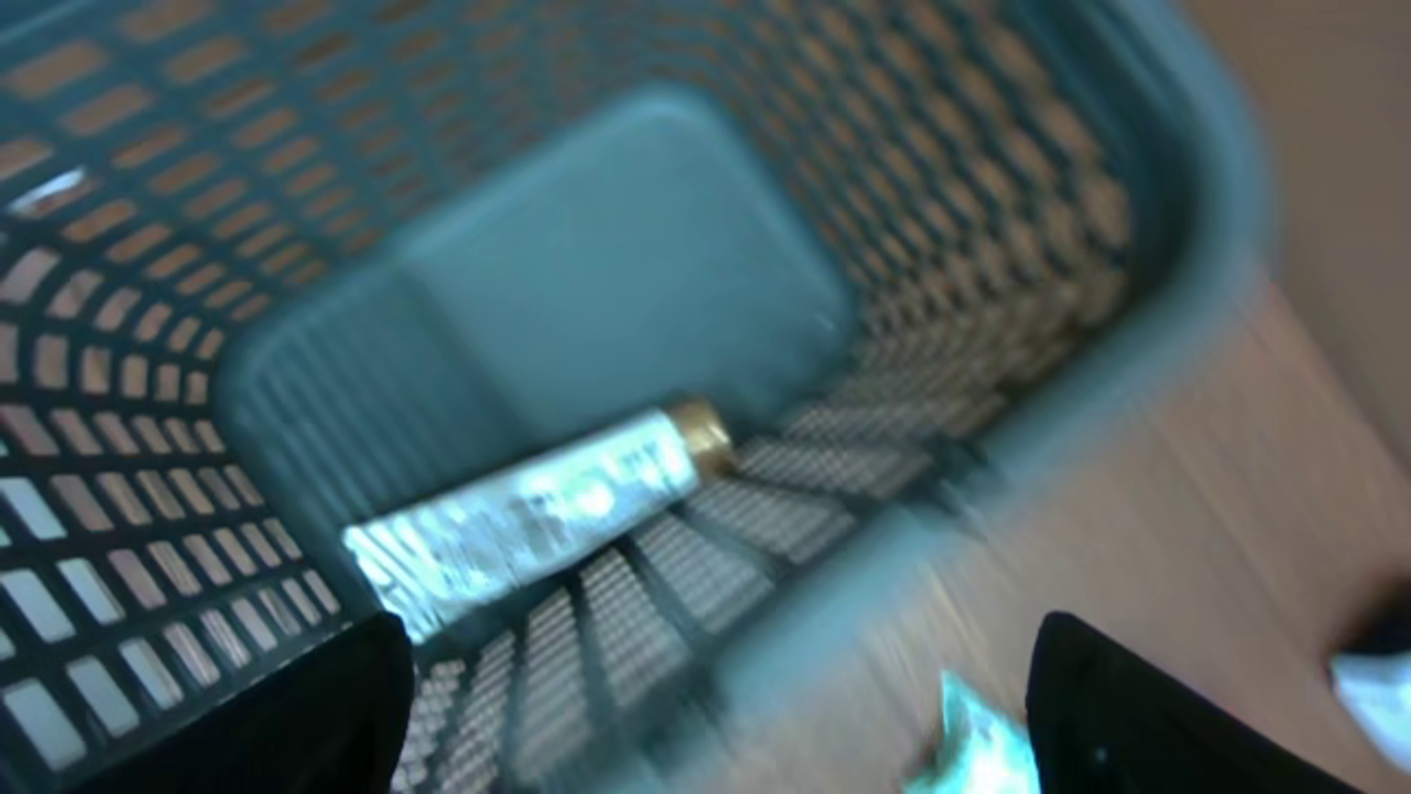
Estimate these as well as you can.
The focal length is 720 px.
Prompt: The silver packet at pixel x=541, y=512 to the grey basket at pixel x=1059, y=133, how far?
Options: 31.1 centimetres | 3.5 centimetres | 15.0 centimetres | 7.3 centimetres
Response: 31.1 centimetres

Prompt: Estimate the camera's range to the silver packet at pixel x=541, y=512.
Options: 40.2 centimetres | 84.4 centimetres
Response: 40.2 centimetres

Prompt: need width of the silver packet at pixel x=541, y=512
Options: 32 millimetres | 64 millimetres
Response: 64 millimetres

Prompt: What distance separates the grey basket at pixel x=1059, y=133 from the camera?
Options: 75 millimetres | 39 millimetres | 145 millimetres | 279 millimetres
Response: 279 millimetres

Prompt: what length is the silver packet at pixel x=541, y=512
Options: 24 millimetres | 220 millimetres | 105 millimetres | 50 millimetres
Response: 220 millimetres

